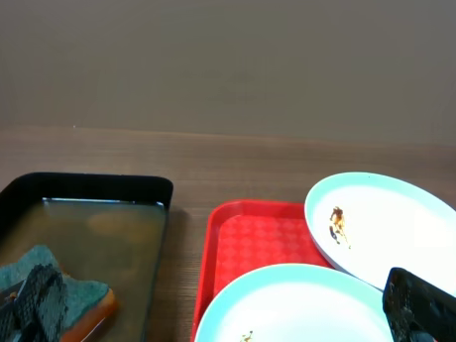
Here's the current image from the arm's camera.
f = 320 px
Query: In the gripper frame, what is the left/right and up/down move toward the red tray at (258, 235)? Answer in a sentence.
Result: Move the gripper 1.5 inches to the right and 6.0 inches down.
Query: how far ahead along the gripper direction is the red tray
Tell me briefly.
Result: 8.8 inches ahead.
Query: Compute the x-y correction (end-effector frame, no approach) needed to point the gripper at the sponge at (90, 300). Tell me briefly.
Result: It needs 4.0 inches to the left and 4.9 inches down.
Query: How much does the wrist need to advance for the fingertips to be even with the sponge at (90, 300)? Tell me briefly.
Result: Estimated 4.2 inches.
